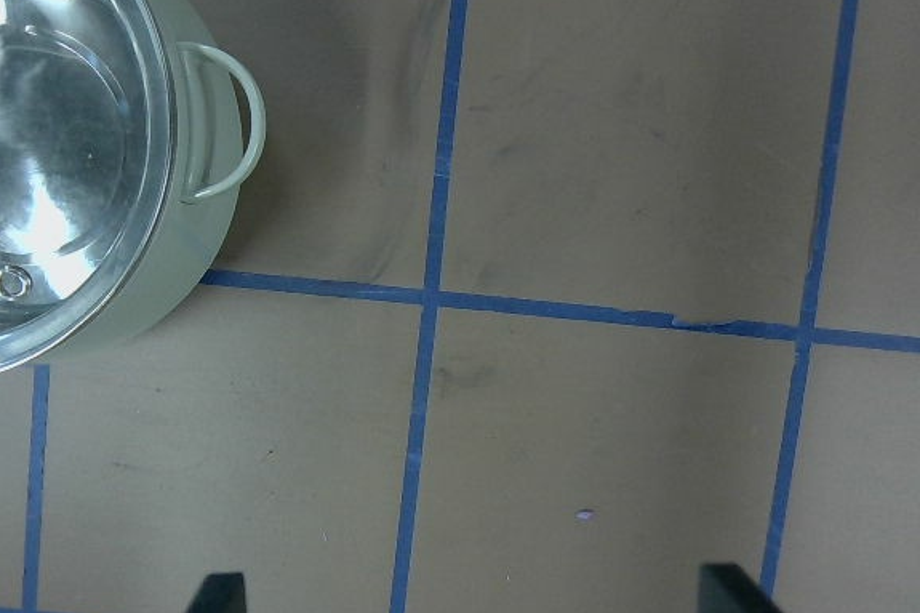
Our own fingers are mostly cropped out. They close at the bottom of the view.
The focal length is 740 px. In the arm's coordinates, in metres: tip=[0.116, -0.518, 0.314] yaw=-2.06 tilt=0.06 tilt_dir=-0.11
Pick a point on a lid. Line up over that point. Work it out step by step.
Lid: pixel (36, 98)
Spot straight below the gripper: (444, 384)
Offset right in the picture: about -0.217 m
Offset up in the picture: about 0.169 m
Picture right, in the arm's axes = (cos(yaw), sin(yaw)) = (cos(-2.06), sin(-2.06)) = (-0.470, -0.883)
Picture up, in the arm's axes = (-sin(yaw), cos(yaw)) = (0.883, -0.470)
Move = offset right * picture right + offset up * picture up = -0.217 * (-0.470, -0.883) + 0.169 * (0.883, -0.470) = (0.251, 0.112) m
Target = tip + move = (0.116, -0.518) + (0.251, 0.112) = (0.367, -0.406) m
Length of the move = sqrt(0.251^2 + 0.112^2) = 0.275 m
Lined up before moving (within 0.02 m)? 0.275 >= 0.02, so no
